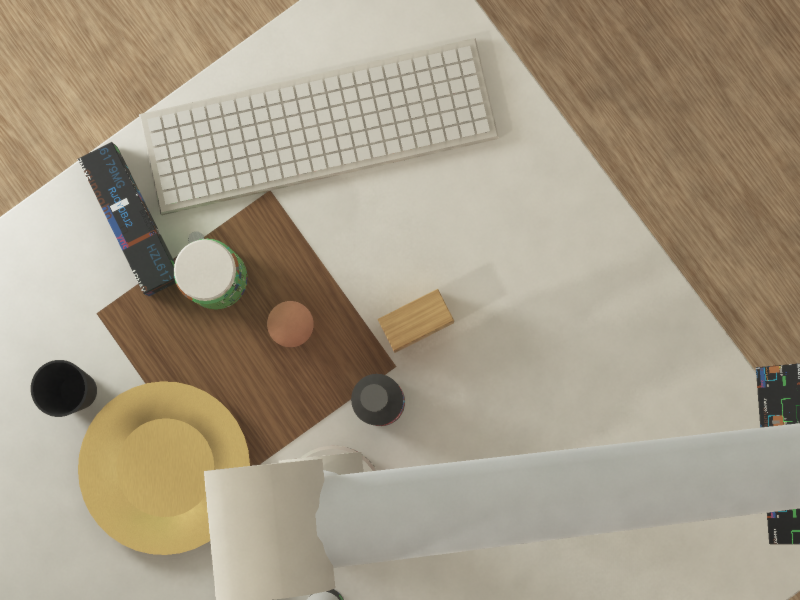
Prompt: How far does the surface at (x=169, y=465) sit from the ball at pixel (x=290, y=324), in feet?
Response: 0.8 feet

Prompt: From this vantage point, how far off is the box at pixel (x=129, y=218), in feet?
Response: 6.8 feet

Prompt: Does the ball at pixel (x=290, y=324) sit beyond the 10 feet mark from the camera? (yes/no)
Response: no

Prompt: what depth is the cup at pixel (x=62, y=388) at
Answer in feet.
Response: 6.9 feet

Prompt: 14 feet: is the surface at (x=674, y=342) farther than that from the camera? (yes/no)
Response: no

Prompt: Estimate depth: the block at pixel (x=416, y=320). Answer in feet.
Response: 6.7 feet

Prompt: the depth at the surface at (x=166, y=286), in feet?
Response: 6.9 feet

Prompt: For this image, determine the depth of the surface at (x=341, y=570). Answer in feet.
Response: 6.8 feet

